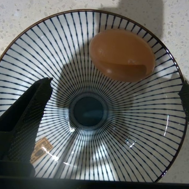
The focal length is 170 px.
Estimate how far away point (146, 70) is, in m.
0.142
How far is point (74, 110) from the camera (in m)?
0.175
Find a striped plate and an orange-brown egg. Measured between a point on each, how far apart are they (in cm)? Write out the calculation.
Striped plate: at (9, 66), depth ≈ 15.3 cm
Orange-brown egg: at (122, 55), depth ≈ 13.8 cm
Difference across the image ≈ 10.0 cm
Depth difference = 15.3 - 13.8 = 1.5 cm
Distance = √(difference across the image² + depth difference²) = √(10.0² + 1.5²) = 10.1 cm
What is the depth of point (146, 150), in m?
0.168
